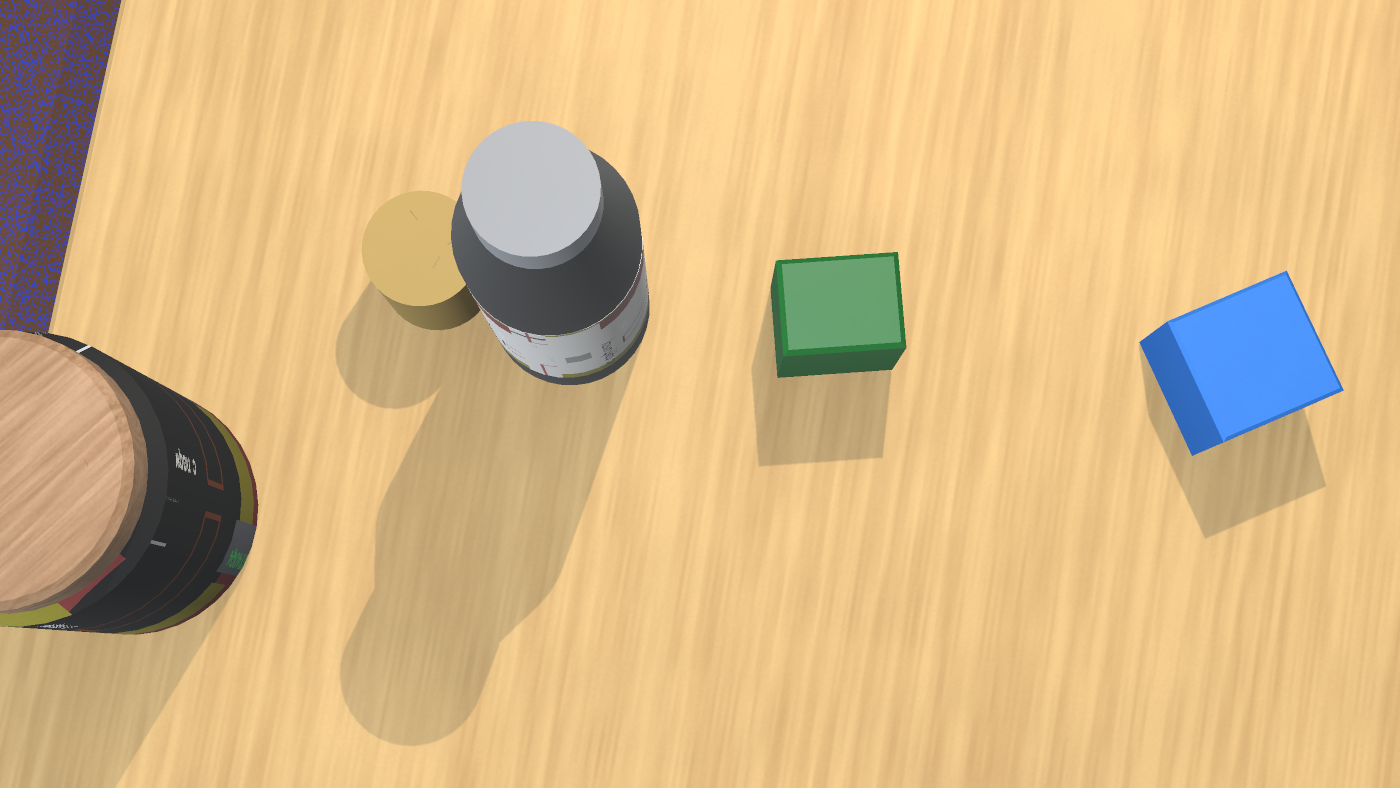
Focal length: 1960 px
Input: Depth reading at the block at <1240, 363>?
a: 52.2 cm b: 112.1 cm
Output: a
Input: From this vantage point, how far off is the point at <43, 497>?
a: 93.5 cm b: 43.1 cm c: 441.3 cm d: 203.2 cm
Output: b
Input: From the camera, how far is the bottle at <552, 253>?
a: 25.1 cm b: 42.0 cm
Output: b
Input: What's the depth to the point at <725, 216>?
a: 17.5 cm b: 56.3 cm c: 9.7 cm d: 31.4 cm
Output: b
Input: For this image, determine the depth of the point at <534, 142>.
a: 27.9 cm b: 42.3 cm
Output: b
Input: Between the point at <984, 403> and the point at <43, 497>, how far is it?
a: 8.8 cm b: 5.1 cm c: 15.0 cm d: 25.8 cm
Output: d
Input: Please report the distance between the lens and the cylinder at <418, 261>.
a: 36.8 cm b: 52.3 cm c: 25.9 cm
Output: b
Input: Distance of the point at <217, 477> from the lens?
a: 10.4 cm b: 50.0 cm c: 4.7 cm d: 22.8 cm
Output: b
